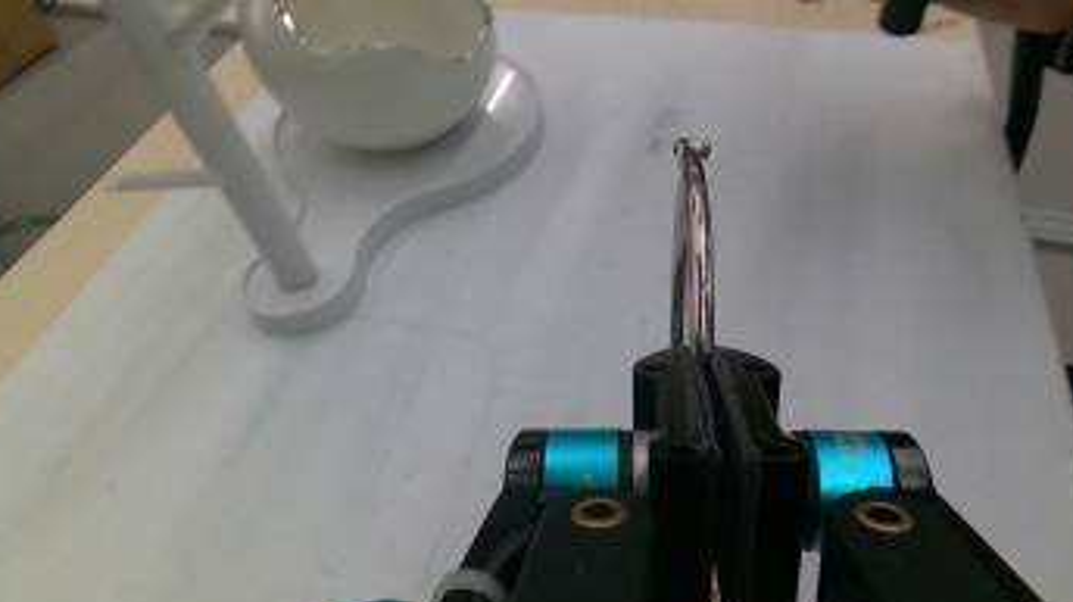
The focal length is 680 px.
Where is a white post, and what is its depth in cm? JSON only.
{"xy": [223, 157], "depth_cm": 27.9}
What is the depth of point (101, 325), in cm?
34.5
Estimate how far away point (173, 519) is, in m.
0.282
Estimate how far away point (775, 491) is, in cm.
7.8
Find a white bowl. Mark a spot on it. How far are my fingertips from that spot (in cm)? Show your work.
Where the fingertips would meet: at (691, 419), depth ≈ 11.4 cm
White bowl: at (372, 67), depth ≈ 33.1 cm
Forward = object depth - fingertip depth = 33.1 - 11.4 = 21.7 cm
Right of the fingertips ≈ -13.8 cm
Down from the fingertips ≈ -15.9 cm
Distance = √(forward² + right² + down²) = √(21.7² + (-13.8)² + (-15.9)²) = 30.2 cm
